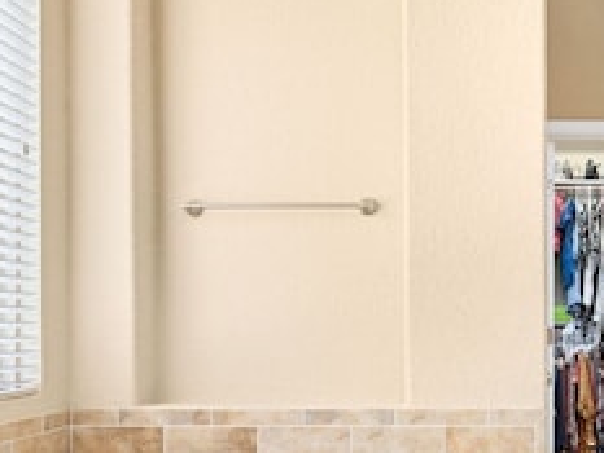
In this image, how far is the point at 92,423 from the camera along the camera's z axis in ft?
8.40

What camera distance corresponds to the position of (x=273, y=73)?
2656 millimetres

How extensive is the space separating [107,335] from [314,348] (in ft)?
1.93

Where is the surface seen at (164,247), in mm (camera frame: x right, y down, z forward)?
(-389, 72, 2670)

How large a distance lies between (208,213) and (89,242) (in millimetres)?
339

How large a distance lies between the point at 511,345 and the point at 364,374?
17.9 inches

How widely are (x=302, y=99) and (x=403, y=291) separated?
2.10 feet

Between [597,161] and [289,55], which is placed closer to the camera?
[289,55]

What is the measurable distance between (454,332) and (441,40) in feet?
2.74

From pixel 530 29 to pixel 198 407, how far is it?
4.72 ft

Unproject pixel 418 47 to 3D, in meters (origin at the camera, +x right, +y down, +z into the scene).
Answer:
(0.34, -0.50, 2.49)

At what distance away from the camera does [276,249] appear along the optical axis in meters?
2.60

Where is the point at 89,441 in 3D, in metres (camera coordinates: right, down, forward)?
(-0.59, 0.62, 2.55)

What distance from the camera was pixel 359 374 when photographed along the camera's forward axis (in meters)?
2.52

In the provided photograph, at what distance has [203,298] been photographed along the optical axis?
263 cm

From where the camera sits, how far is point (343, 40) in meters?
2.63

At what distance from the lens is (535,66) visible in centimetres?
240

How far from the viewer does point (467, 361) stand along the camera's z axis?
2.37 m

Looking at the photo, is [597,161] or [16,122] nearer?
[16,122]

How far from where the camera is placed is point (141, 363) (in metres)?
2.59
